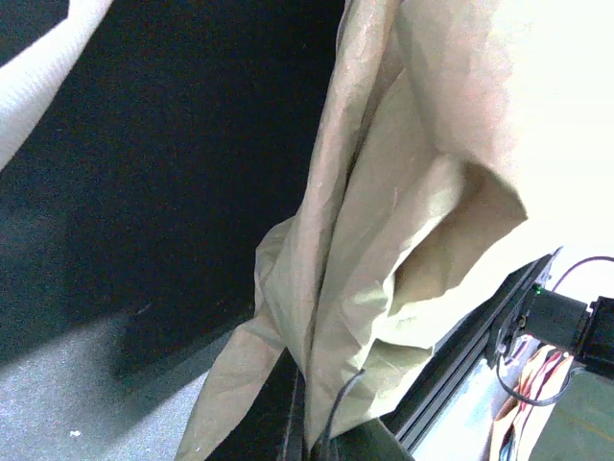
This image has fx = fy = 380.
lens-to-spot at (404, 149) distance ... 7 centimeters
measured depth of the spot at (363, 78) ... 7 centimeters
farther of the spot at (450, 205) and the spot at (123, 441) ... the spot at (123, 441)
